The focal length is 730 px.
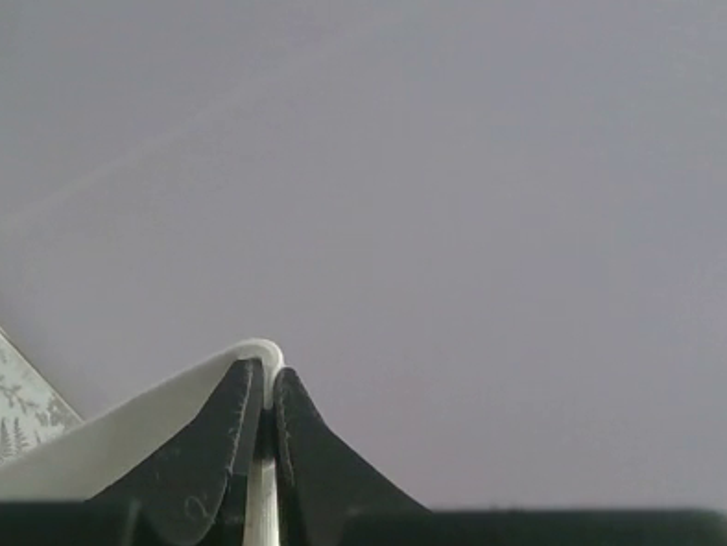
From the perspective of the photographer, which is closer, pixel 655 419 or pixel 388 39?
pixel 388 39

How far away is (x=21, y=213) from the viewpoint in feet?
2.398

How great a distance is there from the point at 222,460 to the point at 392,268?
0.676 meters

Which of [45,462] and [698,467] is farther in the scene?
[698,467]

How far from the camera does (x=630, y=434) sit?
0.875 m

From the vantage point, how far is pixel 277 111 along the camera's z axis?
0.673m

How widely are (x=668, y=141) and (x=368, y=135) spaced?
265mm

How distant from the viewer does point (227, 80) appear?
0.656 m

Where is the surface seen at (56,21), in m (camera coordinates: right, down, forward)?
(-0.276, -0.227, 0.626)

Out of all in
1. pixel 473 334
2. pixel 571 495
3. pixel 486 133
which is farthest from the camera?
pixel 571 495

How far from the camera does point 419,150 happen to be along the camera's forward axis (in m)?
0.692

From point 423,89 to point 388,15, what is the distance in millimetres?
72

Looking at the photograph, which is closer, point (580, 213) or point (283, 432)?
point (283, 432)

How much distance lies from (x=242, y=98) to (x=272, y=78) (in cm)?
3.4

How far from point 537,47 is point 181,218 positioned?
372 millimetres

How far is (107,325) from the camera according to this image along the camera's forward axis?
80.9cm

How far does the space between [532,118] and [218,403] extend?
1.986ft

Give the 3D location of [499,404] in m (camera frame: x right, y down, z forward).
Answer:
(0.155, 0.153, 0.861)

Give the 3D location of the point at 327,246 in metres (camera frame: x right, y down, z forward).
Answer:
(-0.039, -0.027, 0.749)

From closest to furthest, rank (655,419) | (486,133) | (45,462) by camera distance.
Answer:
1. (45,462)
2. (486,133)
3. (655,419)

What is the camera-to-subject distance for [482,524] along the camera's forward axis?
33 millimetres

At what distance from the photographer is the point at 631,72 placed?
649mm

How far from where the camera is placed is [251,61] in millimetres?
648
